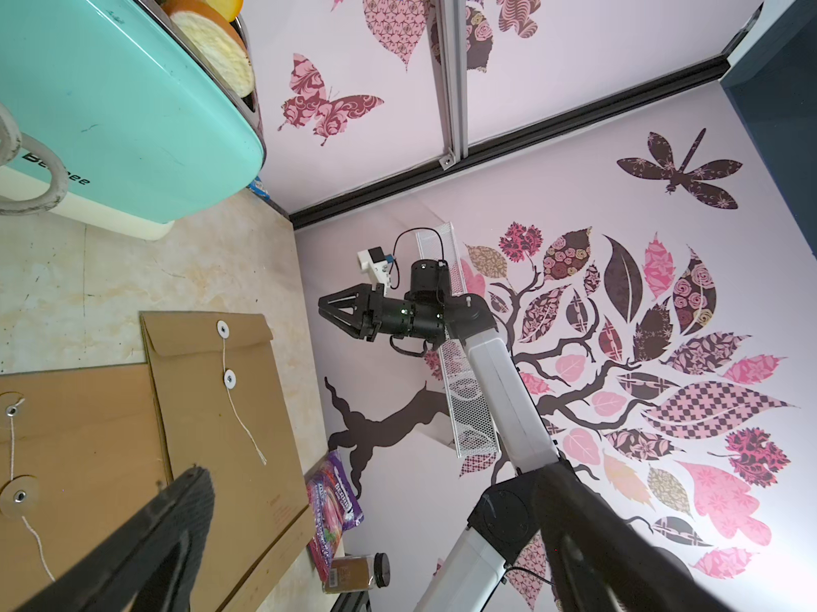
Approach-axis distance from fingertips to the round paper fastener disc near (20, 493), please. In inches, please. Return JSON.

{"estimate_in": 3.6}

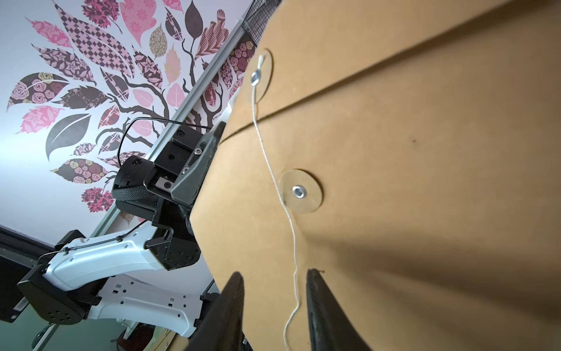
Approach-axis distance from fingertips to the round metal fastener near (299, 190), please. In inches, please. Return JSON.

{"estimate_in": 0.7}

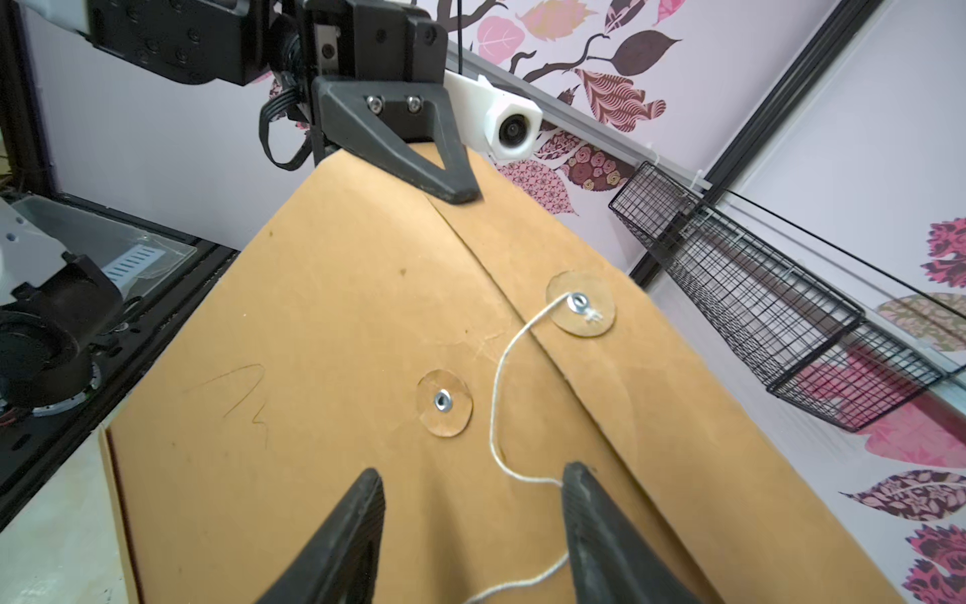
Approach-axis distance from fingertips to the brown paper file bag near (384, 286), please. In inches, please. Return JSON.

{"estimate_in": 2.6}

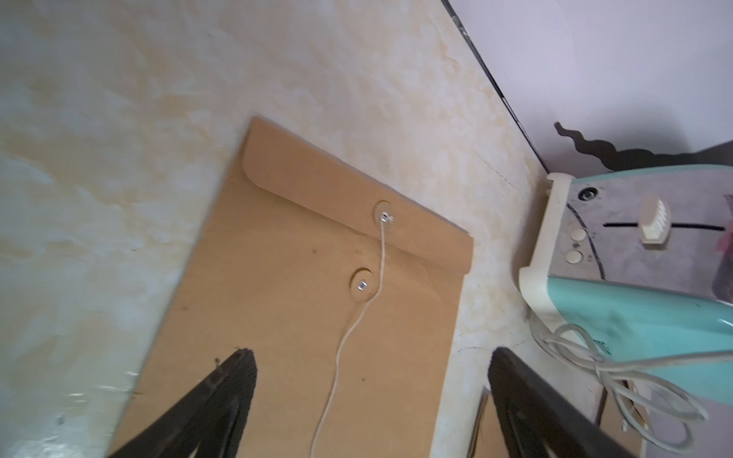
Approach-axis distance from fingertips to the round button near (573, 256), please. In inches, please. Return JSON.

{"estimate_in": 6.4}

